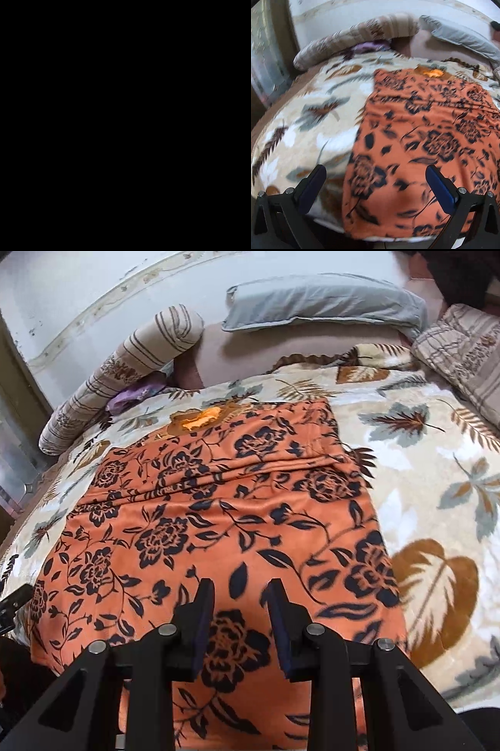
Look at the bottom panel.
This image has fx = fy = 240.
What distance separates point [413, 435] from the camera (cm)?
Approximately 29.0 centimeters
What distance separates point [152, 458] from the camera (cm)?
Approximately 39.0 centimeters
What distance separates point [393, 559] from the camera (cm)?
Approximately 17.8 centimeters
What distance separates point [104, 500] from the camera (cm)?
Approximately 34.0 centimeters
